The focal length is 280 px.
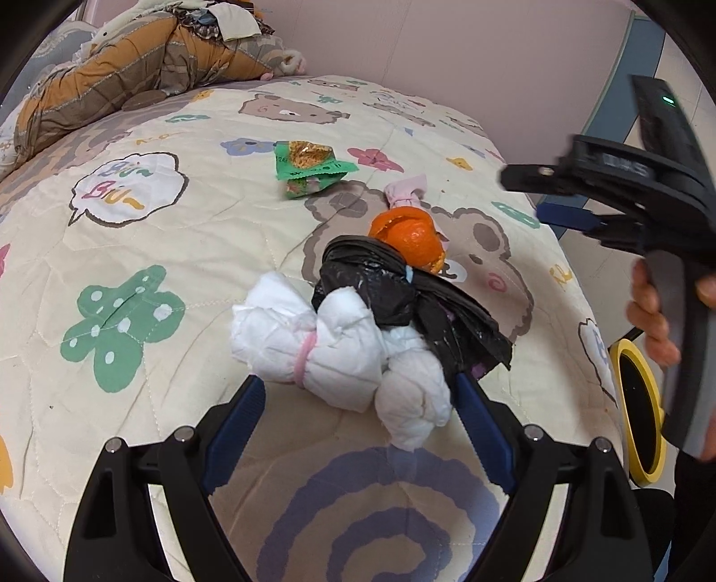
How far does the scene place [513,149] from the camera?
1.265 metres

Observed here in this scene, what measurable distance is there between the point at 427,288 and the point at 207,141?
357mm

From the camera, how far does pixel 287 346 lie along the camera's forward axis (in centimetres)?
11.5

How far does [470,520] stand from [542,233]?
420 mm

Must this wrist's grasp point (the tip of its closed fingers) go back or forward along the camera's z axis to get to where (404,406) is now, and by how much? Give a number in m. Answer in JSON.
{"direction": "back", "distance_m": 0.024}

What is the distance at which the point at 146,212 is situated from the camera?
179 mm

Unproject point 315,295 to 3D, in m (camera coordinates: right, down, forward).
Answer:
(-0.022, -0.005, 0.137)

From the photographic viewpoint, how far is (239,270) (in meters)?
0.171

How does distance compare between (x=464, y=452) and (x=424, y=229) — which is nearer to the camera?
(x=464, y=452)

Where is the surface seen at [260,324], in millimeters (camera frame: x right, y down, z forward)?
(-44, 9, 119)

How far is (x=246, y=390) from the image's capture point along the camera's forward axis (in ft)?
0.312

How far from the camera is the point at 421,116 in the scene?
77.0 centimetres

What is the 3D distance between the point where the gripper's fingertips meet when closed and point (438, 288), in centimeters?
6.1

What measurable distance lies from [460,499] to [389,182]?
12.36 inches

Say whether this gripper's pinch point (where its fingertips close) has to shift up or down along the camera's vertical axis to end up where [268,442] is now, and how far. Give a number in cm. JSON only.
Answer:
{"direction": "down", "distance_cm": 2.7}

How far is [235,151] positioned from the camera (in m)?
0.275

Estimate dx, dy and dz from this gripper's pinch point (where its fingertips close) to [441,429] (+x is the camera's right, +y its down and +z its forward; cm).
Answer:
(4.5, 3.3, 0.3)

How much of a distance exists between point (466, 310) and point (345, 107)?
63.4 centimetres

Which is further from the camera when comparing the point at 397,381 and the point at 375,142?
the point at 375,142

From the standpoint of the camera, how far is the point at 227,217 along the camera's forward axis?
0.665 feet

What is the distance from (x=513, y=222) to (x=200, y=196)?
39.3 centimetres

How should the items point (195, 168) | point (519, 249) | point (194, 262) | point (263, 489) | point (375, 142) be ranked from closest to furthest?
point (263, 489)
point (194, 262)
point (195, 168)
point (519, 249)
point (375, 142)

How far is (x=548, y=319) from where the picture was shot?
0.219 metres

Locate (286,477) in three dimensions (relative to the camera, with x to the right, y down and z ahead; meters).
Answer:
(-0.031, 0.074, 0.099)

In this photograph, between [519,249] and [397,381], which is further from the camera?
[519,249]

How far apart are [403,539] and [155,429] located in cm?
12.5

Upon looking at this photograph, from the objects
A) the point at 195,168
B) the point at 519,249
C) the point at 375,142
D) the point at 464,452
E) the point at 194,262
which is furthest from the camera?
the point at 375,142
